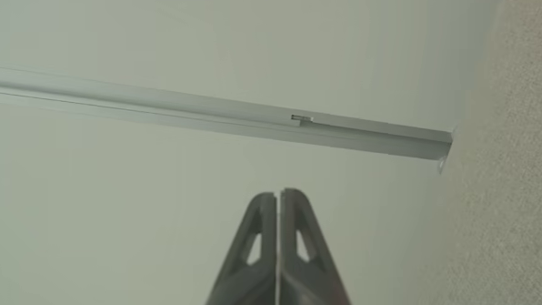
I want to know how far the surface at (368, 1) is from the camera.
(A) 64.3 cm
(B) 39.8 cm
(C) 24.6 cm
(A) 64.3 cm
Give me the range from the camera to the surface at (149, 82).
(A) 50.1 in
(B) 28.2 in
(B) 28.2 in
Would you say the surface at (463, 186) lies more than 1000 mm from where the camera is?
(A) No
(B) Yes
(A) No
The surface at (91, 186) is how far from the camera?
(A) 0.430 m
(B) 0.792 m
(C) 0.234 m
(B) 0.792 m
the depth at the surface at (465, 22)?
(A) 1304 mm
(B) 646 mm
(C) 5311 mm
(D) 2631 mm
(B) 646 mm
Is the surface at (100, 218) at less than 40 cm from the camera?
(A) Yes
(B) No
(B) No
